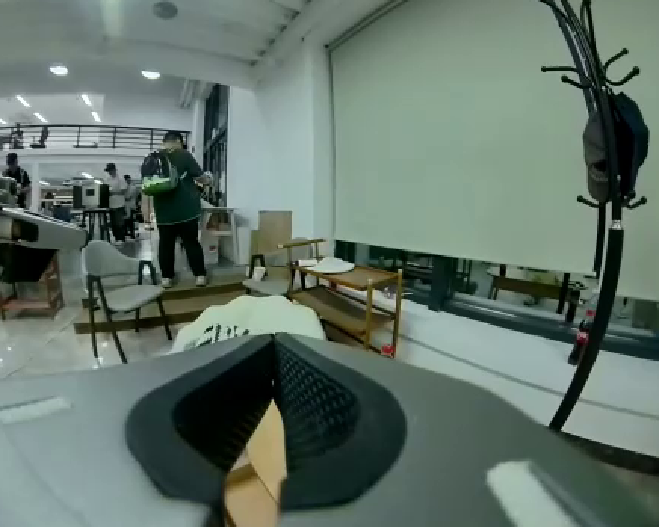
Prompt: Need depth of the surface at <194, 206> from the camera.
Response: approx. 175.2 cm

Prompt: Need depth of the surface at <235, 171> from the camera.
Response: approx. 300.2 cm

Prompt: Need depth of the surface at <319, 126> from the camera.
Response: approx. 169.3 cm

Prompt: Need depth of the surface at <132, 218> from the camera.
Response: approx. 333.6 cm

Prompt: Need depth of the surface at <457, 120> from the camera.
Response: approx. 108.7 cm

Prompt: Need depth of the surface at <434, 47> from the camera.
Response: approx. 100.7 cm

